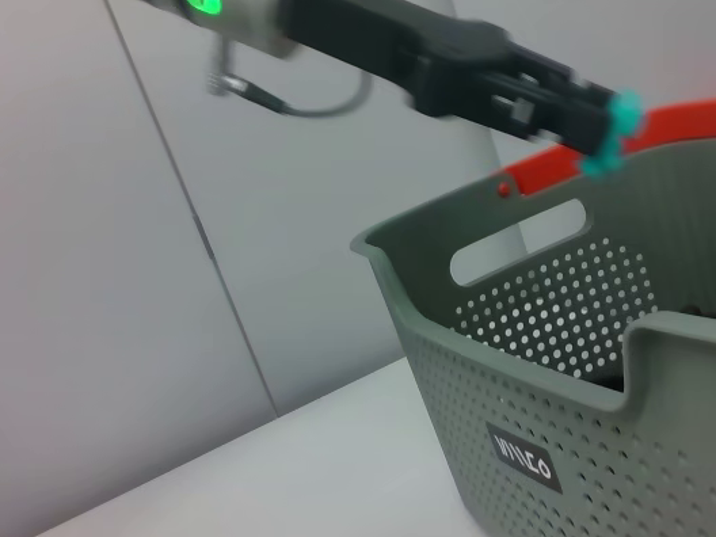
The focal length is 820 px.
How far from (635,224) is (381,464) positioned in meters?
0.262

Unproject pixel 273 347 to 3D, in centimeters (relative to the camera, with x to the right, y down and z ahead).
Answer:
(-8.4, 7.9, 82.0)

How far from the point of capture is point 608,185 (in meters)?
0.572

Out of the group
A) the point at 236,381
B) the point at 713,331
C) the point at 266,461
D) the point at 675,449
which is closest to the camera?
the point at 713,331

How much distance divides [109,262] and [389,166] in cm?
28.1

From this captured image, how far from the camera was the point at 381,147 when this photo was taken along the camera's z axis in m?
0.809

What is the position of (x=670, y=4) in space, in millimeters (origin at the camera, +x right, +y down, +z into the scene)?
(208, -176, 547)

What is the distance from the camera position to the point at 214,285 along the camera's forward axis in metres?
0.793

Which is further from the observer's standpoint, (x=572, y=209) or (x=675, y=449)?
(x=572, y=209)

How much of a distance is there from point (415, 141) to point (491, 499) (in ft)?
1.463

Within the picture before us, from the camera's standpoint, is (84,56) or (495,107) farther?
(84,56)

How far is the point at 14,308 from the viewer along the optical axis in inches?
29.07

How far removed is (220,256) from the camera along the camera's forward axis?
2.594ft

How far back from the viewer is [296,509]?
620 mm

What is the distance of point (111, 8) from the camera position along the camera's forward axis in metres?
0.723

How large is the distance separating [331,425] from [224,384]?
0.132m

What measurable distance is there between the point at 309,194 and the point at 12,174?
262 mm

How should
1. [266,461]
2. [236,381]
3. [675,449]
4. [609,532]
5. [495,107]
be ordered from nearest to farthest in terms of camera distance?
1. [675,449]
2. [609,532]
3. [495,107]
4. [266,461]
5. [236,381]

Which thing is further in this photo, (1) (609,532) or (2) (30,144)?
(2) (30,144)

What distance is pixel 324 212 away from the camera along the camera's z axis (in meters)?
0.808

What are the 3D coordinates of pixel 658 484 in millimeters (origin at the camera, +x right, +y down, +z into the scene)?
(103, 75, 282)

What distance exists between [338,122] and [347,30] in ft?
1.269

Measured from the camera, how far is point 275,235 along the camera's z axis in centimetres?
80.1
